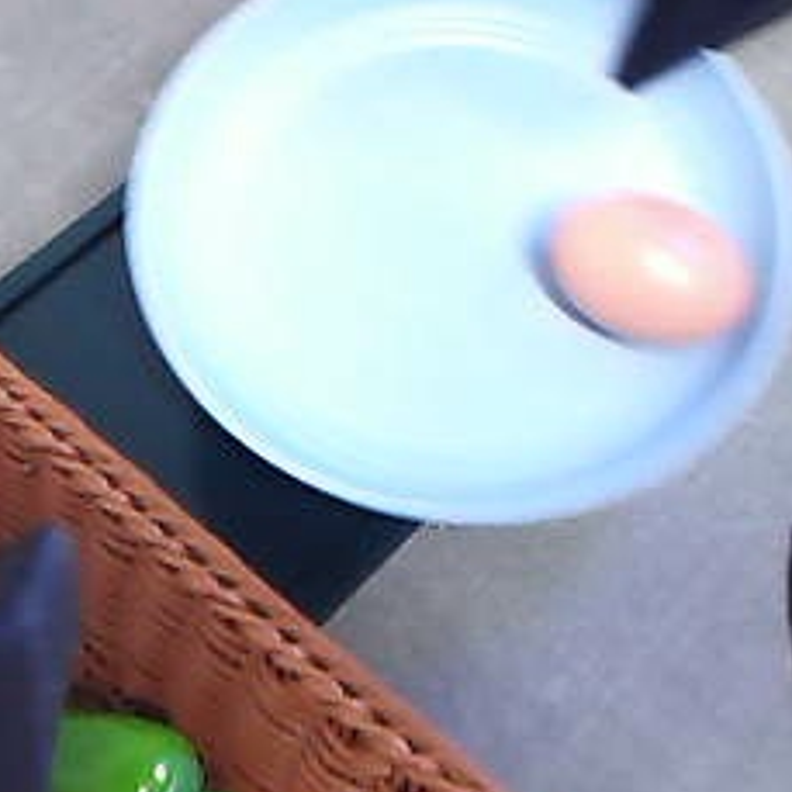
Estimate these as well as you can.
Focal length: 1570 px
Express, in the camera's frame, the shift needed to bring the green vegetable at 122,772 to the location of the egg at 645,268: left/right, up/down, forward/back. Give it in m. Positive means left and down and forward.
-0.146, -0.125, 0.093
For grasp planning: is the width of the egg more than 0.12 m? (yes/no)
No
